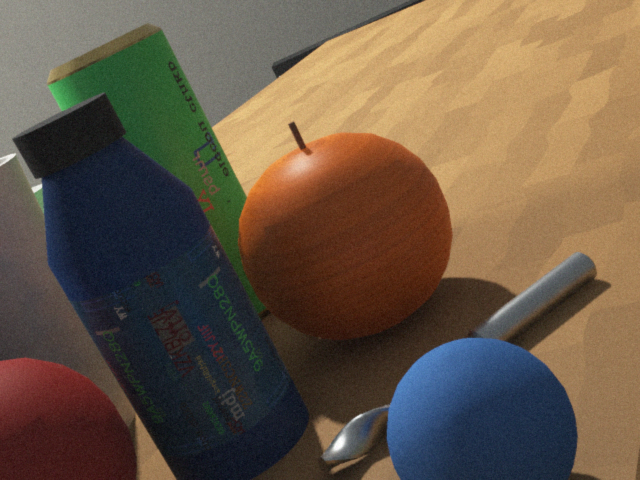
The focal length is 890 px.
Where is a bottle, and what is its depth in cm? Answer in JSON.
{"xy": [161, 299], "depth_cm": 25.4}
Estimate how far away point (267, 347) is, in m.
0.28
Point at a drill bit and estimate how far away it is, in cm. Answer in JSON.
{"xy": [496, 326], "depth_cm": 27.2}
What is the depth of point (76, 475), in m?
0.24
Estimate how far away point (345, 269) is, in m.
0.29
